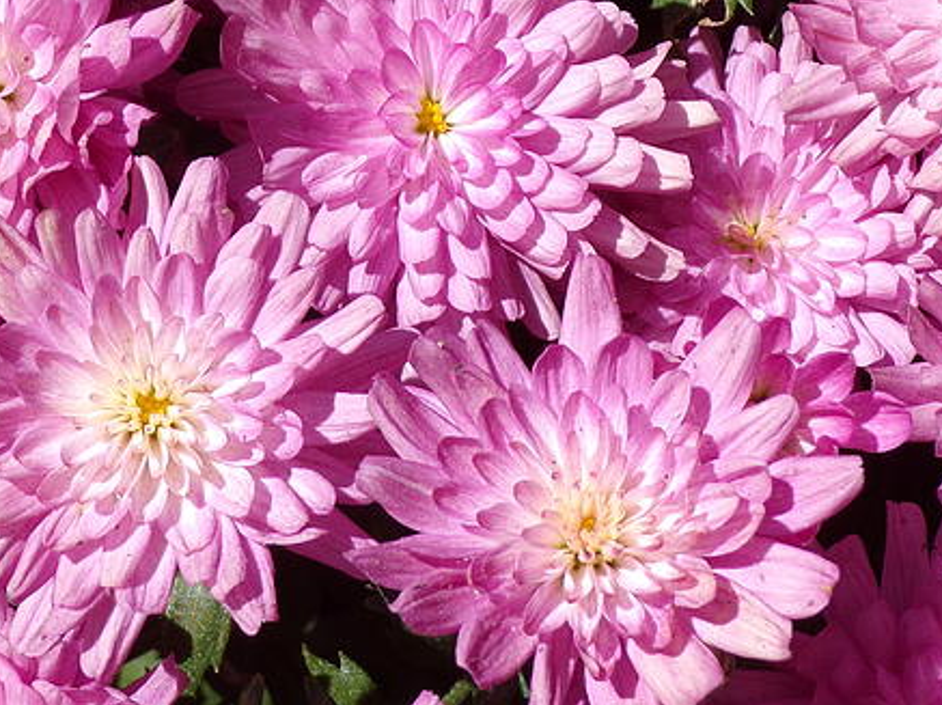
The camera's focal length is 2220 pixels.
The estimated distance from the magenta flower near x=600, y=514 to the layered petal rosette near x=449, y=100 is 5 cm.
